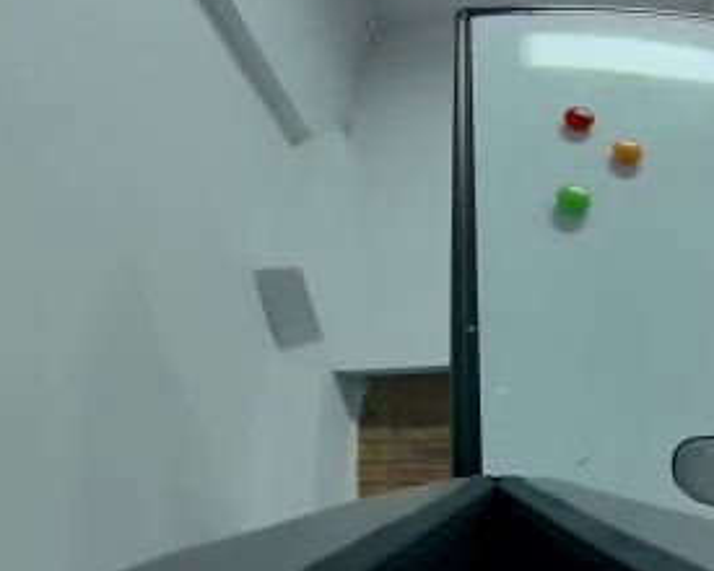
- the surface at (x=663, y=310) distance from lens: 21.7 cm
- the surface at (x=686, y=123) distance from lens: 27.2 cm
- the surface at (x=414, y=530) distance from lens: 7.0 cm
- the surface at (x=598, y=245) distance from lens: 25.6 cm
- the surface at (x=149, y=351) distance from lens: 73.8 cm
